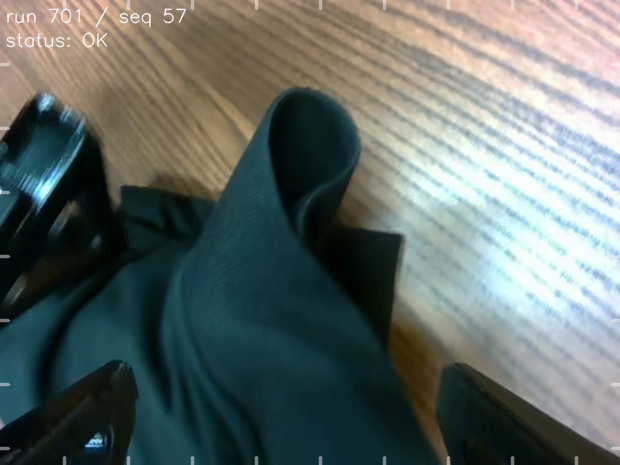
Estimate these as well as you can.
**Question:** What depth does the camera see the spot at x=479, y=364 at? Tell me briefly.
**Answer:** That's 17.6 centimetres.

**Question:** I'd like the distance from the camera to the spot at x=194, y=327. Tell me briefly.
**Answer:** 17.7 centimetres or so.

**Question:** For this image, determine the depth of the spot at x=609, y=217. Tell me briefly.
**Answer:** Somewhere near 16.8 centimetres.

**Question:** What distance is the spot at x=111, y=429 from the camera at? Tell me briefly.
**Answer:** It's roughly 8.2 centimetres from the lens.

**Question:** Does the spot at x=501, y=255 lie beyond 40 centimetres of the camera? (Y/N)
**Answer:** N

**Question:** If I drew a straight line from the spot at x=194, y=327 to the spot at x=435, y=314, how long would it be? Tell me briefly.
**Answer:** They're about 10.3 centimetres apart.

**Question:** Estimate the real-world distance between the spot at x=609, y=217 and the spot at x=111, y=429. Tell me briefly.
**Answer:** About 18.3 centimetres apart.

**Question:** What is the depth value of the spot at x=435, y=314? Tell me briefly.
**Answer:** About 18.3 centimetres.

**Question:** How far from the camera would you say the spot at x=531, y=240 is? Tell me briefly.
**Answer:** Close to 17.5 centimetres.

